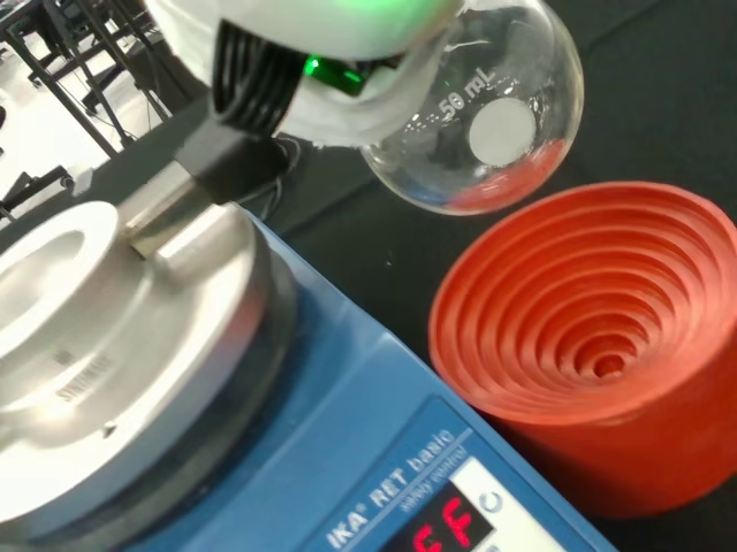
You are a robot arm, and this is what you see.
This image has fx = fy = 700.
**Question:** Along the viewing direction, how far away is the spot at (324, 246)? Measure in cm. Answer in JSON.
**Answer:** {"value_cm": 41.8}

**Question:** Distance of the spot at (95, 464) from the lens? Measure in cm. Answer in JSON.
**Answer:** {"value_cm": 19.7}

**Question:** How far away from the viewer does the spot at (194, 335) sit? Measure in cm. Answer in JSON.
**Answer:** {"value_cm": 21.5}

